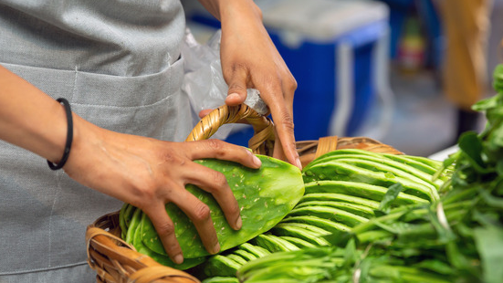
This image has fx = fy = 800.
| est. length of the black beaded bracelet near (68, 137) (mm) | 63 |
